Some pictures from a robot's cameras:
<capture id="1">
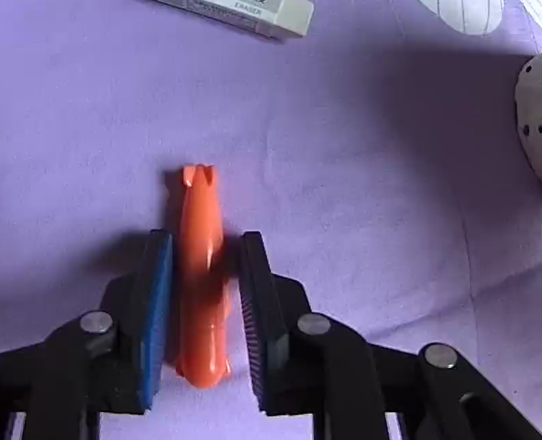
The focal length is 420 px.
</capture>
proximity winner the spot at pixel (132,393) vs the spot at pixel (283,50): The spot at pixel (132,393)
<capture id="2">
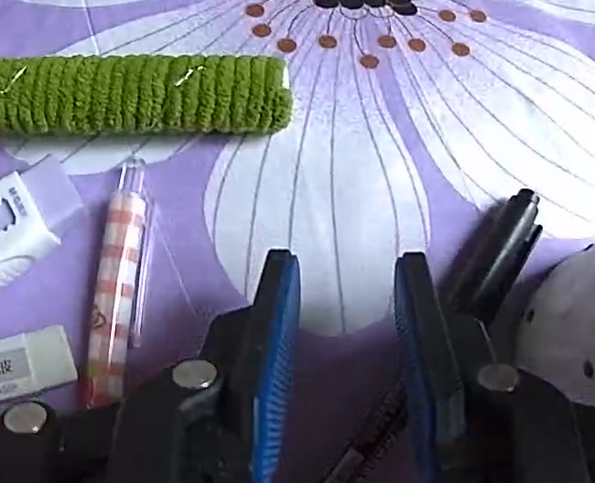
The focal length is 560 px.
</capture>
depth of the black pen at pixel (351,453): 13.2 centimeters
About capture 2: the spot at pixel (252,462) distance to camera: 7.6 centimeters
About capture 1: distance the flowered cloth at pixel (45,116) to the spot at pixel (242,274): 8.4 centimeters
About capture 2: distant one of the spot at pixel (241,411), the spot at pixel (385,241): The spot at pixel (385,241)
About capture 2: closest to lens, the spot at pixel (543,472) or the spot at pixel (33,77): The spot at pixel (543,472)
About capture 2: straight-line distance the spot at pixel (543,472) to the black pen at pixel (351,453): 7.5 centimeters
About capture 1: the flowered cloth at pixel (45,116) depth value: 12.2 centimeters
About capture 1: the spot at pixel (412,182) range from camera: 14.3 centimeters
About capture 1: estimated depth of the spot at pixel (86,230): 12.3 centimeters
